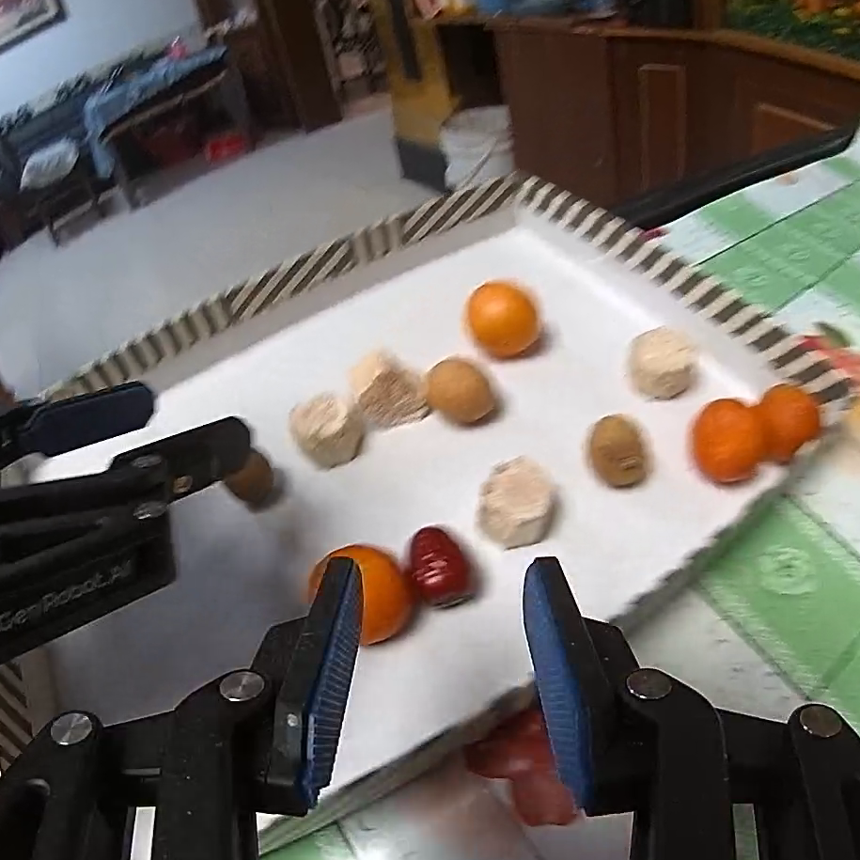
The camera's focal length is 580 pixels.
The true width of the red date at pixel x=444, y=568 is 0.020 meters.
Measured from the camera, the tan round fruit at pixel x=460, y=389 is 0.229 meters away.
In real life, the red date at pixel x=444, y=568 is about 0.027 meters long.
